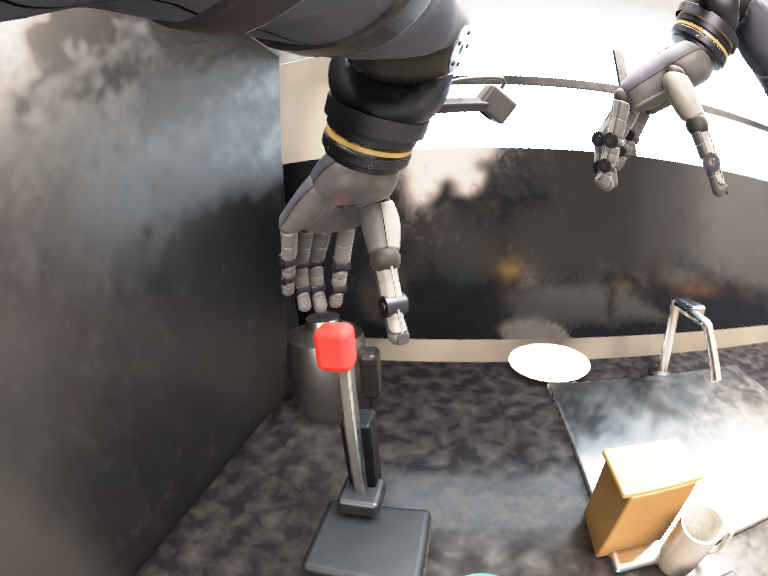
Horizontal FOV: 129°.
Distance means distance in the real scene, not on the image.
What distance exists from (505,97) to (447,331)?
93.6cm

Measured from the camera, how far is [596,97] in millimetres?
944

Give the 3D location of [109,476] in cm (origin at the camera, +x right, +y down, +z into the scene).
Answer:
(-39.0, 26.8, 32.0)

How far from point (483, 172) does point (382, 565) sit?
97.9cm

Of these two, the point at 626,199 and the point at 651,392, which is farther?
the point at 626,199

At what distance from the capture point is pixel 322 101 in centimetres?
116.3

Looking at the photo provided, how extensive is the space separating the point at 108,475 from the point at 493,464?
66.5 cm

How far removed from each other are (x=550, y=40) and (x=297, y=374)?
1082mm

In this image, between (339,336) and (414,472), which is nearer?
(339,336)

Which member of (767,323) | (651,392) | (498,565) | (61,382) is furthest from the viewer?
(767,323)

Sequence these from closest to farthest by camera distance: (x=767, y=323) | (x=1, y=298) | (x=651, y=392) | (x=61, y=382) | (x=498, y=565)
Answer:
(x=1, y=298) < (x=61, y=382) < (x=498, y=565) < (x=651, y=392) < (x=767, y=323)

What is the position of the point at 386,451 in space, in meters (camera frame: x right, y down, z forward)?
(0.005, 0.340, 0.655)

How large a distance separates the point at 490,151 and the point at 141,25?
36.53 inches

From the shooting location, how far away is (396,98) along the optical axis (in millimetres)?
161

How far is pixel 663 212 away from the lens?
0.848 metres

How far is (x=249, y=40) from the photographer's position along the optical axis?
63.7 cm

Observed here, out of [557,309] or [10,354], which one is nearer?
[10,354]

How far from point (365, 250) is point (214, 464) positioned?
2.490ft

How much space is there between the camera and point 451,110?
211mm

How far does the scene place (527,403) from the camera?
30.37 inches

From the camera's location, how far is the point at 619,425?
59.7 centimetres

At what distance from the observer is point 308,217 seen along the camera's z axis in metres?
0.236

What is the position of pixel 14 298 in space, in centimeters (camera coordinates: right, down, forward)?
(-41.2, 1.2, 21.9)
